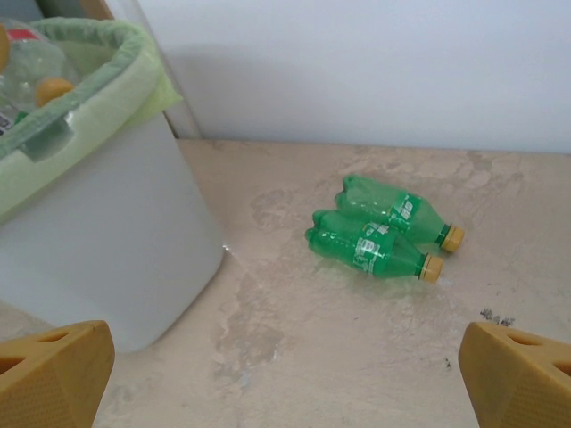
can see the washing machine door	false
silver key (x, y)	no silver key in this image
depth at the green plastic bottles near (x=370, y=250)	0.40 m
